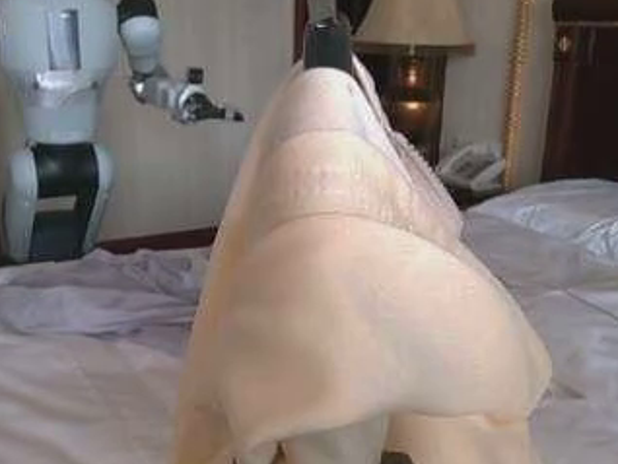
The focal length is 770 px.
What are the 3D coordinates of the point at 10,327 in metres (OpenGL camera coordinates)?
(-0.510, -0.163, -1.276)

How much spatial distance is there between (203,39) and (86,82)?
1.904m

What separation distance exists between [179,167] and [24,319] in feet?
8.370

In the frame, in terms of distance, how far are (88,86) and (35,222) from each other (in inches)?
21.44

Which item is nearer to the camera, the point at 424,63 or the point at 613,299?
the point at 613,299

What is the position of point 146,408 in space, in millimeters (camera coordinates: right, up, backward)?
(-221, -242, -1020)

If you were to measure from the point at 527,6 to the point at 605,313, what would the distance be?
1.592 metres

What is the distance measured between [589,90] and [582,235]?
2.075 feet

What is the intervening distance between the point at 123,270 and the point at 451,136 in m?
1.826

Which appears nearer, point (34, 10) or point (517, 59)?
point (34, 10)

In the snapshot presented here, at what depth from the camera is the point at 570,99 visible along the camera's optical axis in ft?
7.855

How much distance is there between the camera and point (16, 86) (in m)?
1.869

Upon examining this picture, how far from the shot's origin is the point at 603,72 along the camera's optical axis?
89.96 inches

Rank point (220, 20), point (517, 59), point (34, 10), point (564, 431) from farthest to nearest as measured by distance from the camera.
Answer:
1. point (220, 20)
2. point (517, 59)
3. point (34, 10)
4. point (564, 431)

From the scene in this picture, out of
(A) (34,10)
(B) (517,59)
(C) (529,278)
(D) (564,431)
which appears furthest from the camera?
(B) (517,59)

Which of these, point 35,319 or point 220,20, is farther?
point 220,20

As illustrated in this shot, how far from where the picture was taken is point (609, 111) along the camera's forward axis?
2287 millimetres

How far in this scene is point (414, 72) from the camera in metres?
2.749

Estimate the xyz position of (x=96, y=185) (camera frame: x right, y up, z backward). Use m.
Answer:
(-0.574, 0.124, -2.055)

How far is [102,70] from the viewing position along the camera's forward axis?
1913mm

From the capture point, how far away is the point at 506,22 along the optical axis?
2.666 m

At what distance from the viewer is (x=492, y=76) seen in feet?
9.001

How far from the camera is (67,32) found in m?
1.818
